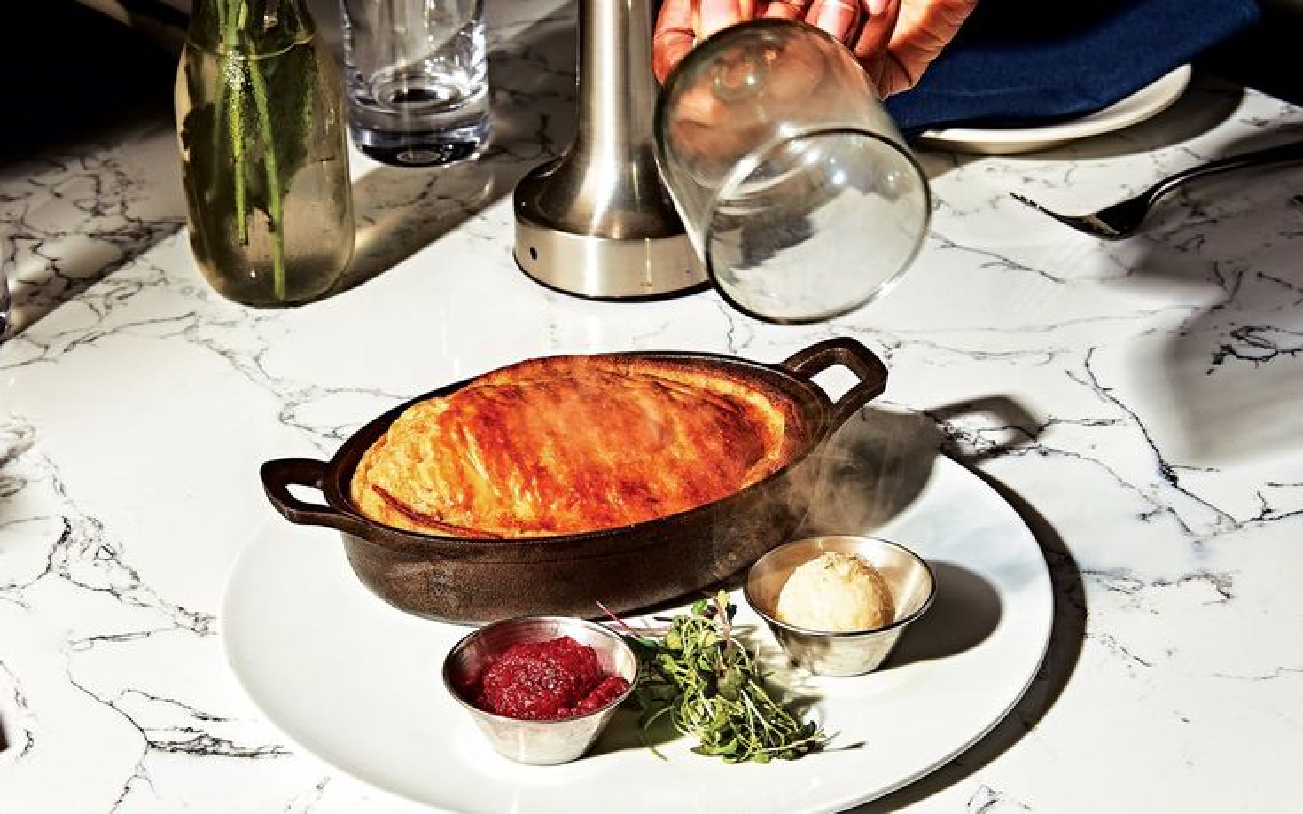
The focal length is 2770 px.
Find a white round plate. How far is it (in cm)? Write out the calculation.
Pixel: (1071, 126)
Edges: (926, 144), (1185, 91)
Size in pixels = sqrt((1185 - 926)**2 + (144 - 91)**2) = 264 px
Real size ~ 12.9 cm
Distance from the camera = focal length * real size / size in pixels = 2770 * 12.9 / 264 = 135.4 cm
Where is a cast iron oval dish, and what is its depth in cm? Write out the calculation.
Pixel: (601, 552)
Edges: (357, 568), (883, 387)
Size in pixels = sqrt((883 - 357)**2 + (568 - 387)**2) = 556 px
Real size ~ 19.4 cm
Distance from the camera = focal length * real size / size in pixels = 2770 * 19.4 / 556 = 96.7 cm
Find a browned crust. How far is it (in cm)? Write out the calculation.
Pixel: (575, 447)
Edges: (351, 483), (798, 415)
Size in pixels = sqrt((798 - 351)**2 + (483 - 415)**2) = 452 px
Real size ~ 16.1 cm
Distance from the camera = focal length * real size / size in pixels = 2770 * 16.1 / 452 = 98.7 cm
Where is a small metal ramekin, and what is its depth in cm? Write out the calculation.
Pixel: (538, 731)
Edges: (444, 680), (630, 692)
Size in pixels = sqrt((630 - 444)**2 + (692 - 680)**2) = 186 px
Real size ~ 6.2 cm
Distance from the camera = focal length * real size / size in pixels = 2770 * 6.2 / 186 = 92.3 cm
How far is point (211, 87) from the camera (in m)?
1.155
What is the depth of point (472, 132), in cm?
137.6
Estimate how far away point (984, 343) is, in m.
1.196
